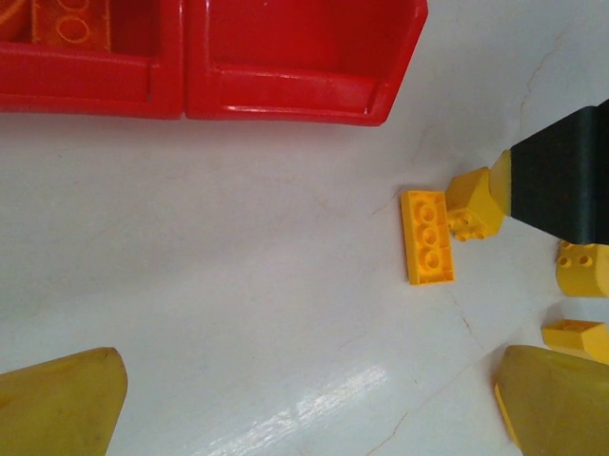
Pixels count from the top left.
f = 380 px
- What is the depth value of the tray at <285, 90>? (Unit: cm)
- 19.8 centimeters.
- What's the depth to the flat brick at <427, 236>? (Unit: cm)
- 26.1 centimeters.
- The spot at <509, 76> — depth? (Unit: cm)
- 33.1 centimeters.
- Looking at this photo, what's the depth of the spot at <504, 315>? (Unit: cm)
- 28.9 centimeters.
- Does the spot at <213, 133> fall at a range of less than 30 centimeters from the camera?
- Yes.
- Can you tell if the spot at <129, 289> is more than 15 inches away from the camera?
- No.
